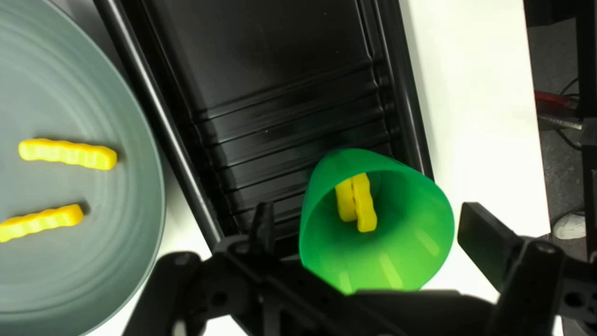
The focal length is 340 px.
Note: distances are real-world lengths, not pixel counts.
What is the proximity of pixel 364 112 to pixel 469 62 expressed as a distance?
7.7 centimetres

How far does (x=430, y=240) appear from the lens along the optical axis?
181mm

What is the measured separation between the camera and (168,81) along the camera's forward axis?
0.705 ft

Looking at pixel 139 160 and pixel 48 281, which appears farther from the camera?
pixel 48 281

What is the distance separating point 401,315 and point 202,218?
161 millimetres

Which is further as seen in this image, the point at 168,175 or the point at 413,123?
the point at 168,175

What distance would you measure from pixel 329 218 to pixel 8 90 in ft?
0.709

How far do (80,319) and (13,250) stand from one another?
0.070 m

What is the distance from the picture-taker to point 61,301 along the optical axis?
247 millimetres

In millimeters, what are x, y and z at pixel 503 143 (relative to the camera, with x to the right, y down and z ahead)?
(148, -17, 248)

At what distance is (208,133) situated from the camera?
0.232m

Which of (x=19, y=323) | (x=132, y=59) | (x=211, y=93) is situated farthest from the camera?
(x=19, y=323)

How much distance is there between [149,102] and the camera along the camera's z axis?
19.9cm

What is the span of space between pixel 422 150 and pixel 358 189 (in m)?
0.047

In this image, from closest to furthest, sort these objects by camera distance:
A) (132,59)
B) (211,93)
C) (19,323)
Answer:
(132,59)
(211,93)
(19,323)

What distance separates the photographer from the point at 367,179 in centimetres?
22.0

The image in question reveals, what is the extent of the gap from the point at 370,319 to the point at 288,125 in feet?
0.558

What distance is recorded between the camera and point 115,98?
21.0 centimetres

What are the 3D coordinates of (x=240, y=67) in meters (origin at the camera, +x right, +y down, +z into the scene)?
(-0.037, -0.064, 0.220)

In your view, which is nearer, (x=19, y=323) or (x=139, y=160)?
(x=139, y=160)

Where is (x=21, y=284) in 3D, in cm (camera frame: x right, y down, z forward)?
(-20.0, 8.4, 24.8)

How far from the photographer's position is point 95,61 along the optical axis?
0.197 m

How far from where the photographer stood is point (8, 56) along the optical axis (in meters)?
0.207
